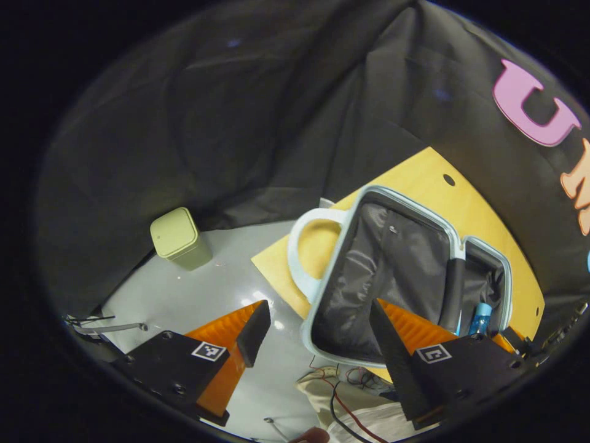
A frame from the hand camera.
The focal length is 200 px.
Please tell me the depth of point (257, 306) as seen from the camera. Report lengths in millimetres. ~130 millimetres.
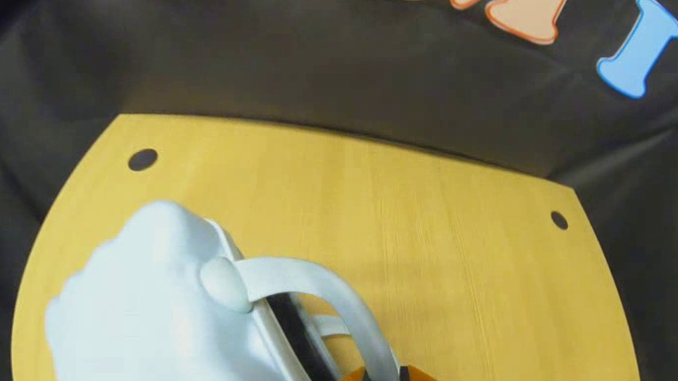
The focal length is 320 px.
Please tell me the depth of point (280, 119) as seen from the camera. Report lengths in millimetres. ~576 millimetres.
